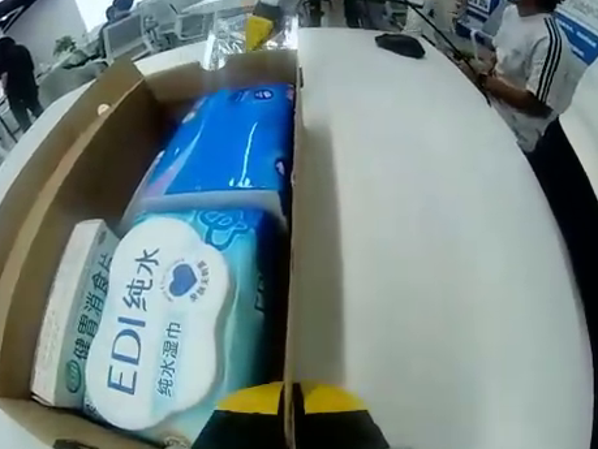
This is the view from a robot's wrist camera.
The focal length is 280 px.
Prompt: ok so point column 87, row 90 and point column 143, row 318, which one is further away from the camera in this shot
(1) point column 143, row 318
(2) point column 87, row 90
Response: 2

Prompt: Which of the two, point column 253, row 245 or point column 188, row 350, is further from the camera?
(1) point column 188, row 350
(2) point column 253, row 245
Response: 2

Prompt: I want to know how far point column 198, row 134 is from the camera.
(1) 18.5 cm
(2) 27.7 cm
(3) 41.3 cm
(4) 12.4 cm
Response: 1

